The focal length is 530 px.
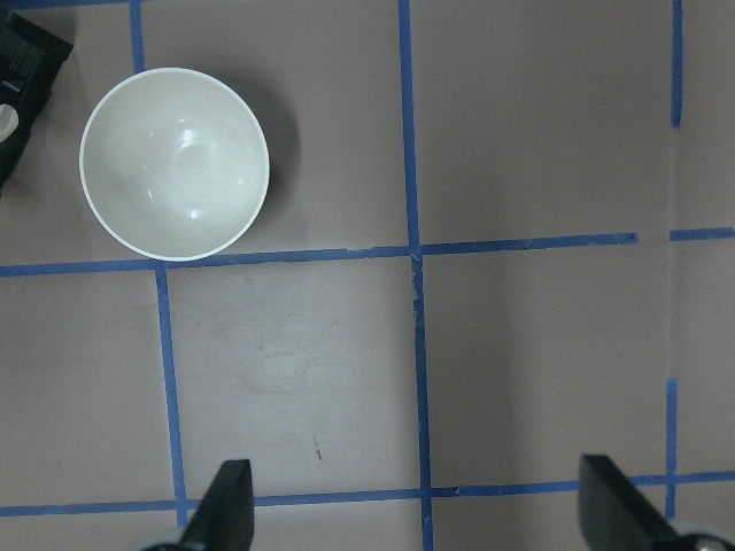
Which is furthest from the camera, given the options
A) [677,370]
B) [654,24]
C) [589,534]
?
[677,370]

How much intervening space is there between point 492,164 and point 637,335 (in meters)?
0.212

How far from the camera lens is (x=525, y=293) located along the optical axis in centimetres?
49.8

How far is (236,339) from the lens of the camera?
19.88 inches

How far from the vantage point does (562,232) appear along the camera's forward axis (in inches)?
19.32

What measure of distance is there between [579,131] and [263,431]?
0.406 metres

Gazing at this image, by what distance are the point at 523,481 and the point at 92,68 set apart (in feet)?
1.835

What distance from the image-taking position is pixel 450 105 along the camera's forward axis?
18.87 inches

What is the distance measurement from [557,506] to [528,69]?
41.5cm

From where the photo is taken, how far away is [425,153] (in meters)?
0.484

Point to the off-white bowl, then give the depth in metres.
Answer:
[176,162], 0.485 metres

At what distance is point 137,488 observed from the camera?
1.708 feet

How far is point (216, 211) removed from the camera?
48.8 cm

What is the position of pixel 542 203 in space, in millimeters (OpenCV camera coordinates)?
(158, -68, 488)

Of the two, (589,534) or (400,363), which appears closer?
(589,534)

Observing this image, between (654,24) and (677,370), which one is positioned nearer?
(654,24)

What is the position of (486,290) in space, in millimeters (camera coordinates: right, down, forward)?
(108, 12, 498)

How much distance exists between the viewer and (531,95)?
0.478m
